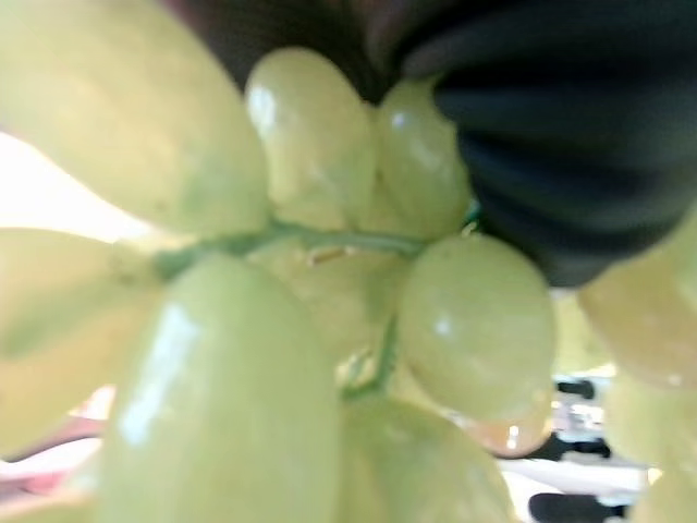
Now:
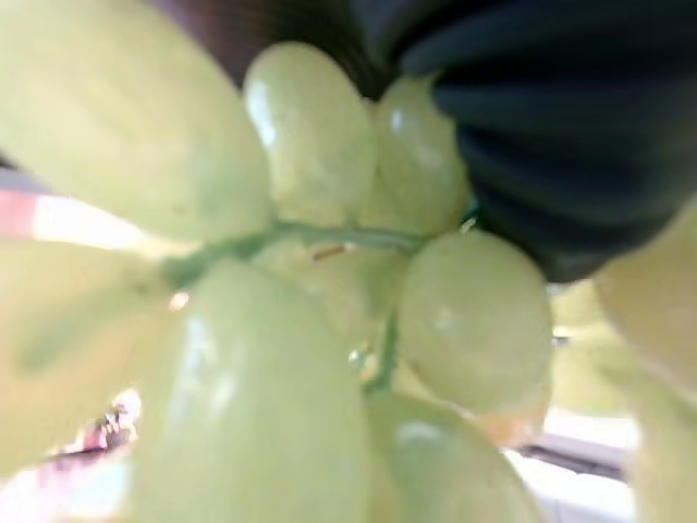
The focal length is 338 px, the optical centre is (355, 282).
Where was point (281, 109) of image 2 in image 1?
moved
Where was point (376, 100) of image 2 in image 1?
moved
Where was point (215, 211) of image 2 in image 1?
moved
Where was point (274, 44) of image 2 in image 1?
moved
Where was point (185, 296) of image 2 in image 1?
moved
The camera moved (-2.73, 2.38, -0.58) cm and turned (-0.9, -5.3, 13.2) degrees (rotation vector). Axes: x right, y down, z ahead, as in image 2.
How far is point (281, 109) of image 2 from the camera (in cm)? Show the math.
Same point in image 1: it moved, so can't triangulate
Depth ~ 6.8 cm
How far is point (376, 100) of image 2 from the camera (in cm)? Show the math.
Same point in image 1: it moved, so can't triangulate
Depth ~ 7.4 cm
